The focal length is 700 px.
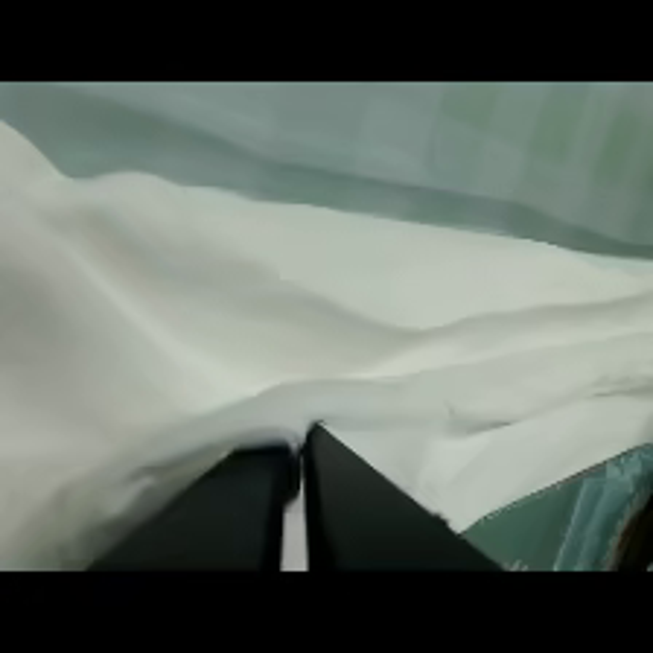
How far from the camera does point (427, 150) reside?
10.63 inches

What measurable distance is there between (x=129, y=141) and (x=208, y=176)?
0.028 m

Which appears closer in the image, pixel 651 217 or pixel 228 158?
pixel 228 158

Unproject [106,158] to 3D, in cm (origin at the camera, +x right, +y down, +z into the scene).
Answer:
(-5.1, -4.6, 18.0)

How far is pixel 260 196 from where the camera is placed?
0.221m

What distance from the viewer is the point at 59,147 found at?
170mm

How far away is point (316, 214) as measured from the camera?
0.239 metres

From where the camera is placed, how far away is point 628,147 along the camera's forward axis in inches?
15.59

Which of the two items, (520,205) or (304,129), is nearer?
(304,129)

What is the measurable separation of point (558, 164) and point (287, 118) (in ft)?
0.605

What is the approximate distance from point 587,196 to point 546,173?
2.09 inches

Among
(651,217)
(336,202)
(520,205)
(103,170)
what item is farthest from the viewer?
(651,217)

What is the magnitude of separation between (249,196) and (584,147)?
0.220 metres

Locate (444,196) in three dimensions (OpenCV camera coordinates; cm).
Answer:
(5.8, -5.8, 28.8)

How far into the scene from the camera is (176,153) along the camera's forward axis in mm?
194

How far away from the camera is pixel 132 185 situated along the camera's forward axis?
186 mm

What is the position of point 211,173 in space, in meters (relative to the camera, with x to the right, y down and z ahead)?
(-0.027, -0.048, 0.204)

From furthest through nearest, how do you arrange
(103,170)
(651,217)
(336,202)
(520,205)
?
(651,217) → (520,205) → (336,202) → (103,170)

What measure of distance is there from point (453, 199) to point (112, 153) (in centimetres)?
15.9

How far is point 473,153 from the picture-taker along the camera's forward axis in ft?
0.960

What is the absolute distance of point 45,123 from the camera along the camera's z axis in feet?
0.544

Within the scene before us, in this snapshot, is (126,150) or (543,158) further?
(543,158)

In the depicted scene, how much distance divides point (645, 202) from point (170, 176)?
35.4 cm
